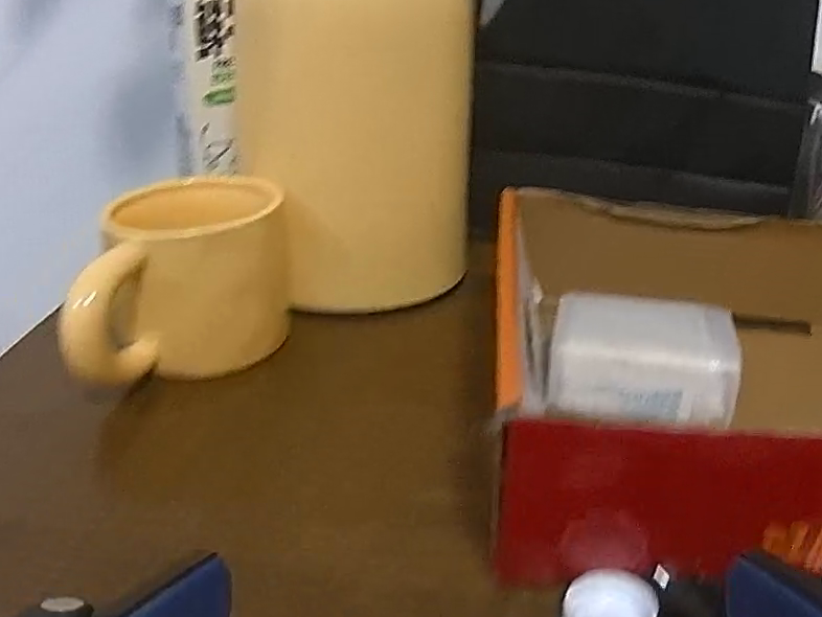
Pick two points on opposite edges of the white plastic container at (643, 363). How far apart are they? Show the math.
Real size ≈ 8.3 cm
Edge pixels: (548, 352), (740, 368)
Size in the image = √((740 - 548)² + (368 - 352)²) = 193 px
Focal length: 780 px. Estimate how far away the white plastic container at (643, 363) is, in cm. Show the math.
Distance = focal length · real size / size in the image = 780 · 8.3 / 193 = 33.5 cm
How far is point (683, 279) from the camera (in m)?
0.43
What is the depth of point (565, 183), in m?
0.54
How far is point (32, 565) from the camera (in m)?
0.24
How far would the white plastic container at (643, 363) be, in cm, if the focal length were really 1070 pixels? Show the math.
Distance = focal length · real size / size in the image = 1070 · 8.3 / 193 = 46.0 cm
